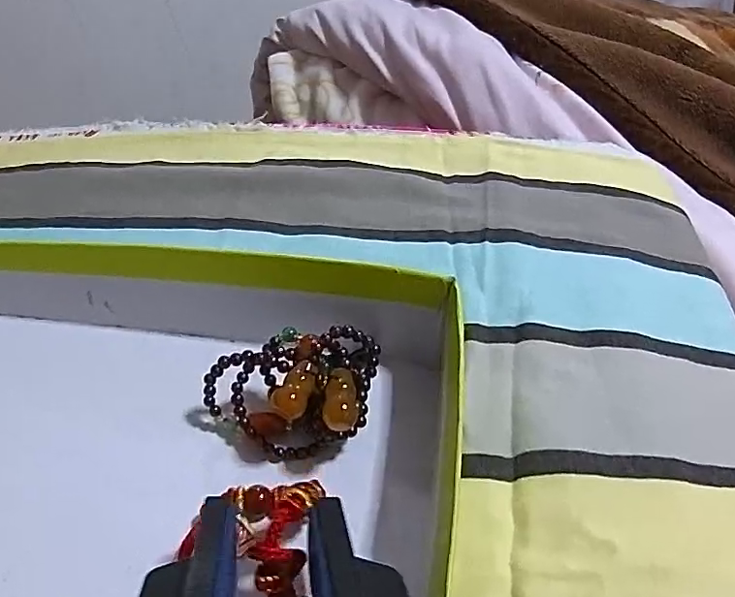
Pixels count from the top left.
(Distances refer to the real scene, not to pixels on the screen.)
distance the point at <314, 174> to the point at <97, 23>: 104.3 centimetres
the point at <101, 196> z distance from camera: 26.2 centimetres
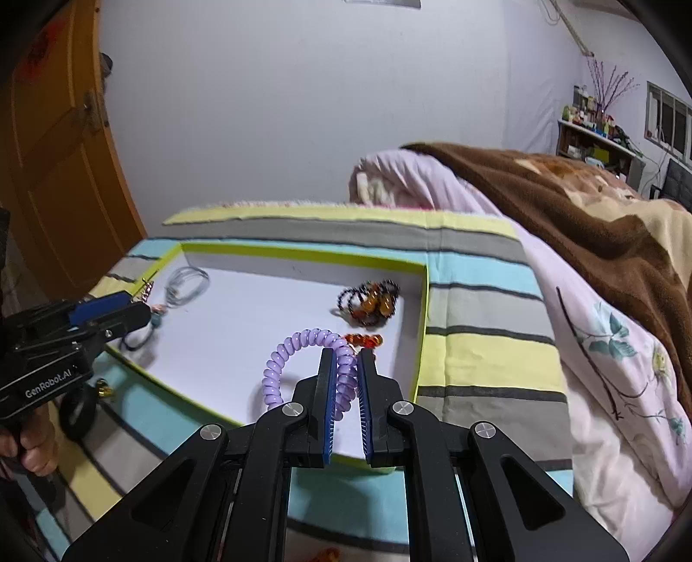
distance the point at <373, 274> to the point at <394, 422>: 16.1 centimetres
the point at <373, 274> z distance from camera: 22.3 centimetres
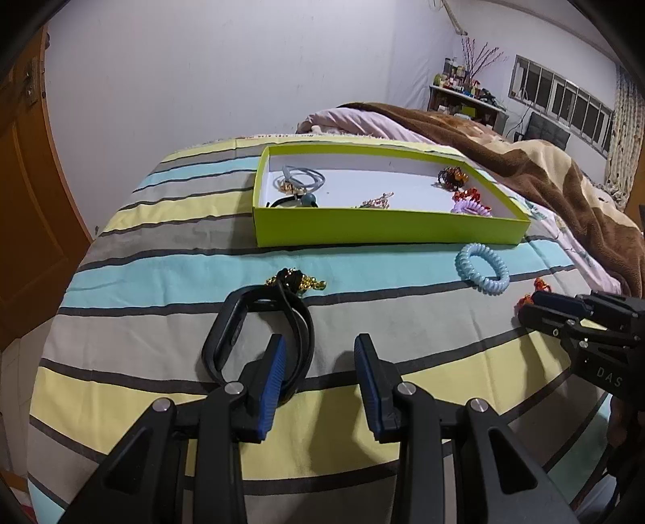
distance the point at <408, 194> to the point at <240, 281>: 20.3 centimetres
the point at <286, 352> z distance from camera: 12.9 centimetres
